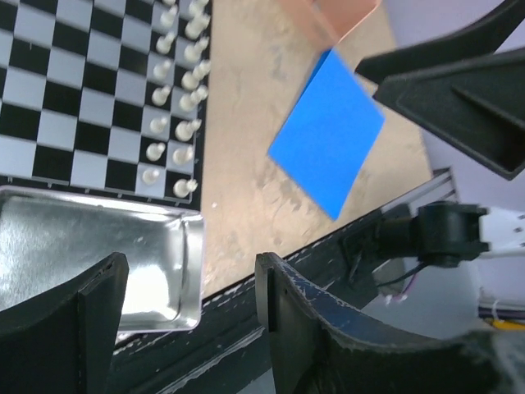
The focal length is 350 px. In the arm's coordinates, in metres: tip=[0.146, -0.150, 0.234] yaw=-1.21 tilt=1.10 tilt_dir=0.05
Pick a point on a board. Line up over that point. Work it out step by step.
Board: at (14, 106)
Spot straight below the gripper: (83, 263)
Gap right in the image ~ -0.072 m
Gap up in the image ~ 0.135 m
Image right, in the arm's axes = (cos(yaw), sin(yaw)) = (cos(-1.21), sin(-1.21)) = (0.353, -0.936)
Image up, in the arm's axes = (-sin(yaw), cos(yaw)) = (0.936, 0.353)
Move = gap right * image right + gap up * image up = -0.072 * (0.353, -0.936) + 0.135 * (0.936, 0.353) = (0.101, 0.115) m
Goal = tip + move = (0.146, -0.150) + (0.101, 0.115) = (0.247, -0.035) m
Length of the move = sqrt(0.101**2 + 0.115**2) = 0.153 m
Already lined up (within 0.02 m)? 0.153 >= 0.02, so no
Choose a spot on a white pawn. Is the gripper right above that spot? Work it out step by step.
White pawn: at (159, 96)
Spot straight below the gripper: (83, 263)
Gap right in the image ~ 0.061 m
Gap up in the image ~ 0.175 m
Image right, in the arm's axes = (cos(yaw), sin(yaw)) = (cos(-1.21), sin(-1.21)) = (0.353, -0.936)
Image up, in the arm's axes = (-sin(yaw), cos(yaw)) = (0.936, 0.353)
Move = gap right * image right + gap up * image up = 0.061 * (0.353, -0.936) + 0.175 * (0.936, 0.353) = (0.185, 0.005) m
Goal = tip + move = (0.146, -0.150) + (0.185, 0.005) = (0.331, -0.145) m
Length of the move = sqrt(0.185**2 + 0.005**2) = 0.185 m
Lined up (within 0.02 m)? 0.185 >= 0.02, so no
